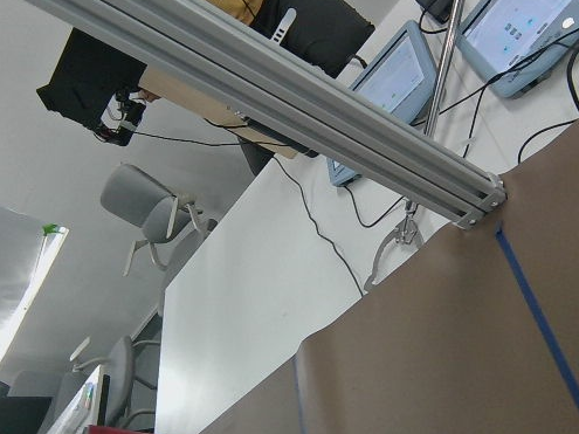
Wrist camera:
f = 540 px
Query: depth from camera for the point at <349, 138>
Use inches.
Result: Approx. 20.1in.
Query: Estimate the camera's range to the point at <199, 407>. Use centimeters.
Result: Approx. 129.9cm.
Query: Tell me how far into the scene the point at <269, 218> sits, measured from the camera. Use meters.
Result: Approx. 1.332m.
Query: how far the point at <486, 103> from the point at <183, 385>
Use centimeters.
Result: Approx. 103.5cm.
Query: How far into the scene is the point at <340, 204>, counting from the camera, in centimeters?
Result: Approx. 108.4cm.
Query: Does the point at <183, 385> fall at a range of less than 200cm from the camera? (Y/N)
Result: Y.
